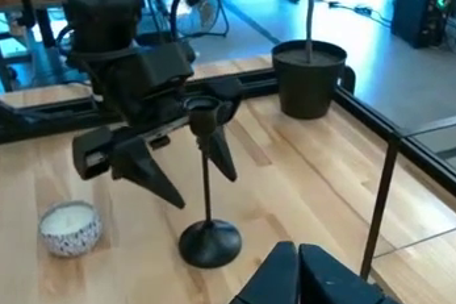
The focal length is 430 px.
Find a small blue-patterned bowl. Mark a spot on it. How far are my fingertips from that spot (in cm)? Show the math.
Where the fingertips would meet: at (307, 265), depth ~ 10.9 cm
Small blue-patterned bowl: at (74, 242), depth ~ 44.1 cm
Ahead = object depth - fingertip depth = 44.1 - 10.9 = 33.2 cm
Right of the fingertips ~ -20.8 cm
Down from the fingertips ~ 3.3 cm
Straight-line distance = sqrt(ahead**2 + right**2 + down**2) = sqrt(33.2**2 + (-20.8)**2 + 3.3**2) = 39.3 cm
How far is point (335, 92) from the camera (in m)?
0.763
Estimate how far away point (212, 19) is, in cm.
347.4
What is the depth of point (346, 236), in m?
0.491
